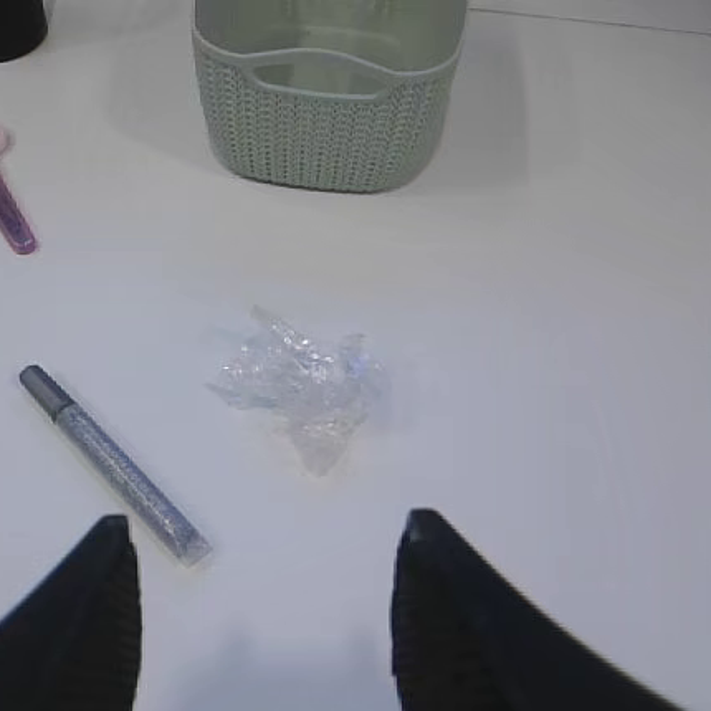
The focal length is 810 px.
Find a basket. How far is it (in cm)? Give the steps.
Position in the image: (324, 91)
Edge pixels: (200, 95), (448, 95)
Apparent size = 448 − 200 = 248 px
Actual size ≈ 14.0 cm
Depth = focal length × actual size / apparent size = 810 × 14.0 / 248 = 45.7 cm
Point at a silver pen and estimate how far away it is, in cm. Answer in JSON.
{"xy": [162, 516], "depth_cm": 35.3}
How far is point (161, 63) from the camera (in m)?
0.579
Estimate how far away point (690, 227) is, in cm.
49.1
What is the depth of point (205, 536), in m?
0.360
